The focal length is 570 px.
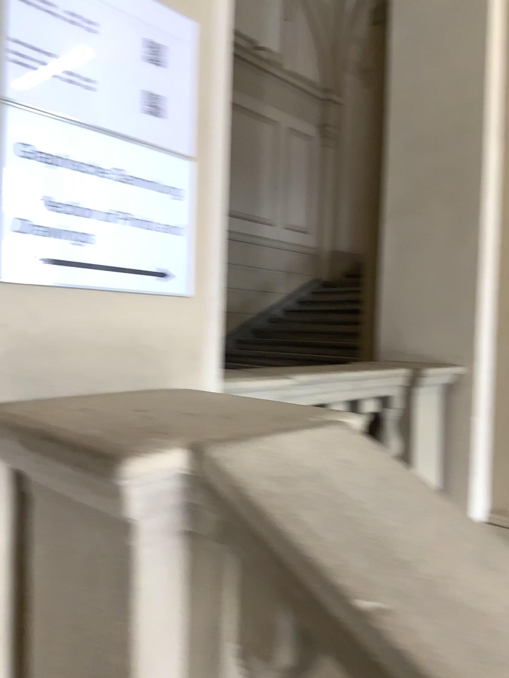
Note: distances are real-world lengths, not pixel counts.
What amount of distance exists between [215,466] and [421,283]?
251cm

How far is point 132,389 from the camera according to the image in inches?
43.8

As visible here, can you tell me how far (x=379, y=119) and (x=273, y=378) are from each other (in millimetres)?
1994

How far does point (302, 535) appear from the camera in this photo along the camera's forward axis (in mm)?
534

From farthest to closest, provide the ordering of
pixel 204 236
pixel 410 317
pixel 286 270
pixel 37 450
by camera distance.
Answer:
1. pixel 410 317
2. pixel 286 270
3. pixel 204 236
4. pixel 37 450

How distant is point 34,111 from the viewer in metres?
1.00

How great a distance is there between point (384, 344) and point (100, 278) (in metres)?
2.19

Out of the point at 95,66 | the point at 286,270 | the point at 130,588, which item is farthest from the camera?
the point at 286,270

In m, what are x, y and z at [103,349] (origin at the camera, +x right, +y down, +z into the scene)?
(-0.31, 0.04, 1.15)

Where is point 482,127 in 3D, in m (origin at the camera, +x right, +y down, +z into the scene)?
(1.15, -1.03, 2.85)

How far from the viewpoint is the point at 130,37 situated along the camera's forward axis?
116 centimetres

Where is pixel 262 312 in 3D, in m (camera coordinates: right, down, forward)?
(0.02, -0.05, 1.36)

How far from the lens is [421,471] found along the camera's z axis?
108 inches

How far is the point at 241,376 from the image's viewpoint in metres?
1.48

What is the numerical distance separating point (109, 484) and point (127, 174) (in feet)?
2.19

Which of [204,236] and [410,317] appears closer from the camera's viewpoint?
[204,236]

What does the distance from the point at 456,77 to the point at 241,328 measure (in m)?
2.34

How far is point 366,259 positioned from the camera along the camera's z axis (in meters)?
3.06

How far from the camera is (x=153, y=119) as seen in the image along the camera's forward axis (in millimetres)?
1154

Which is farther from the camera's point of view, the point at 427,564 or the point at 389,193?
the point at 389,193

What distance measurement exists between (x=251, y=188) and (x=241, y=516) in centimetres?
88

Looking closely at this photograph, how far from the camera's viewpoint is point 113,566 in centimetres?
81

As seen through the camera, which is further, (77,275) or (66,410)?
(77,275)
